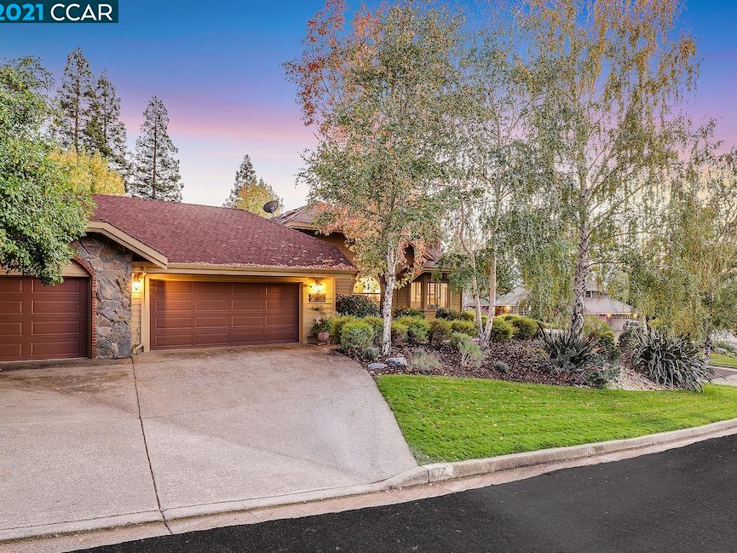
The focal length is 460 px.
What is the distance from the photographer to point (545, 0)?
1487 cm

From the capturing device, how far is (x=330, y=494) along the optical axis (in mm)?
5466

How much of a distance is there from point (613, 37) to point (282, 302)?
13927 millimetres

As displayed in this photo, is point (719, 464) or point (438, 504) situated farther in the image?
point (719, 464)

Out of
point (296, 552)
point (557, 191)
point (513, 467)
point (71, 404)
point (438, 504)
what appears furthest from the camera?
point (557, 191)

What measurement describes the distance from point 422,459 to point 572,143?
38.8ft

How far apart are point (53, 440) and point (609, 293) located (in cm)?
1537

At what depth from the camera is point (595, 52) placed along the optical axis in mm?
14707

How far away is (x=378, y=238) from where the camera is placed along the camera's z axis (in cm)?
1315

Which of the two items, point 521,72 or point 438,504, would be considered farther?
point 521,72

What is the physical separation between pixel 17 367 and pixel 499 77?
14883 mm

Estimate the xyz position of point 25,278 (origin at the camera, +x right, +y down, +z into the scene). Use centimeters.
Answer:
(-844, 4, 1164)

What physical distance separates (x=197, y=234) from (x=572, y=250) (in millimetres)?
12358

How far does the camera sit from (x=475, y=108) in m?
13.7

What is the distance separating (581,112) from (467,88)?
3904 mm

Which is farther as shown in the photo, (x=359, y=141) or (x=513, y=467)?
(x=359, y=141)

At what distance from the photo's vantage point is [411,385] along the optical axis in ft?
33.2

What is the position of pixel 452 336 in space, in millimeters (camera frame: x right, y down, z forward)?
(2723, 1918, 14782)

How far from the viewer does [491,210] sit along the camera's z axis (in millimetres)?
13650

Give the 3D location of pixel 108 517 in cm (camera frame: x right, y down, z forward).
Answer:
(-255, 237, 462)

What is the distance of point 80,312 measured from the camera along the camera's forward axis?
39.3 feet

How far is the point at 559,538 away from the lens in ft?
14.6

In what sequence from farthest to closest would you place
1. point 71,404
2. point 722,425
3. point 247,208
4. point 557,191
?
point 247,208
point 557,191
point 722,425
point 71,404
